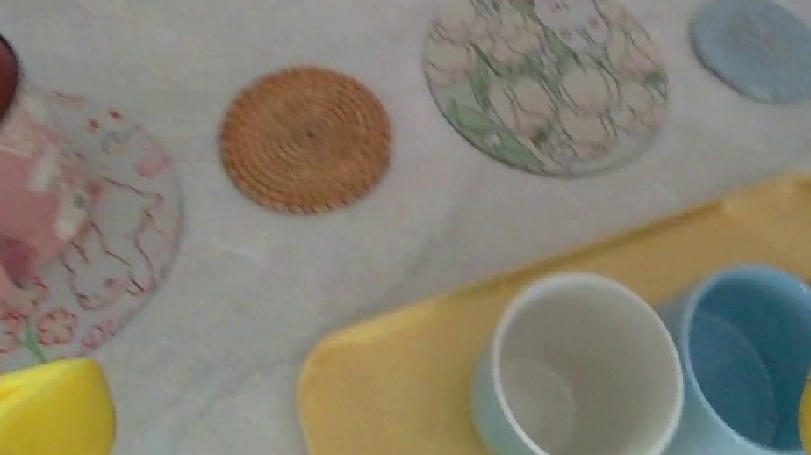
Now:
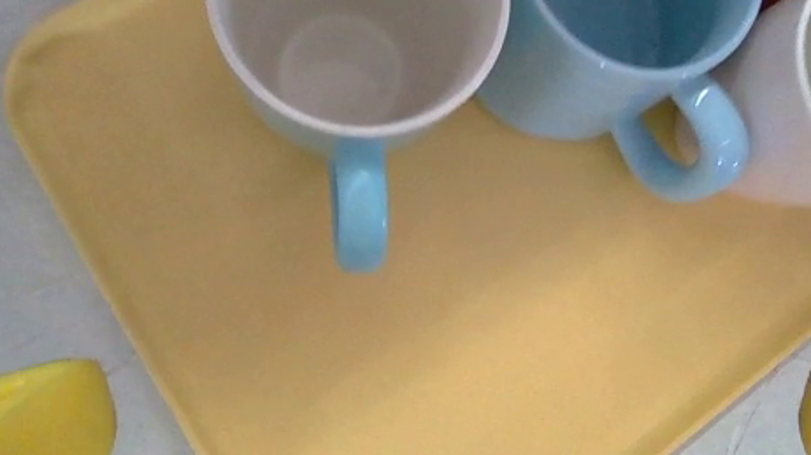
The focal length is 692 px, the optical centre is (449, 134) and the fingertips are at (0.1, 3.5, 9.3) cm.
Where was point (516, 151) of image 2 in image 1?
out of view
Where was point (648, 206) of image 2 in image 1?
out of view
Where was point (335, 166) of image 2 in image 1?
out of view
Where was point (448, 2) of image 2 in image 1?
[629, 378]
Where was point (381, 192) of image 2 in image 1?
out of view
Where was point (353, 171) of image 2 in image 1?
out of view
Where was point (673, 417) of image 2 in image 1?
out of view
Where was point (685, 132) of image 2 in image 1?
out of view
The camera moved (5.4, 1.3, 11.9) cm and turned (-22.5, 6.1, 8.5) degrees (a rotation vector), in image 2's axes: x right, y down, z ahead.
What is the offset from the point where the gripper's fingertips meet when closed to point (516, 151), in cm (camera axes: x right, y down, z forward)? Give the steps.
Match in image 1: out of view, so can't triangulate
Depth ≈ 29.4 cm
Right of the camera = (x - centre x) * depth / focal length = (516 - 449) * 29.4 / 692 = 2.8 cm
Down from the camera = (y - centre y) * depth / focal length = (151 - 134) * 29.4 / 692 = 0.7 cm
From the fingertips = (right, down, depth) - fingertips = (2.8, 0.7, 29.4) - (0.1, 3.5, 9.3) = (2.7, -2.8, 20.1) cm
If I closed now, would that point be between the fingertips? no
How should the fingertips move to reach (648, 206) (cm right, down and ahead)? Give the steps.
Match in image 1: out of view, so can't triangulate
Depth ≈ 30.1 cm
Right of the camera = (x - centre x) * depth / focal length = (648 - 449) * 30.1 / 692 = 8.7 cm
Down from the camera = (y - centre y) * depth / focal length = (206 - 134) * 30.1 / 692 = 3.1 cm
From the fingertips = (right, down, depth) - fingertips = (8.7, 3.1, 30.1) - (0.1, 3.5, 9.3) = (8.6, -0.4, 20.8) cm
If I closed now, would that point be between the fingertips? no
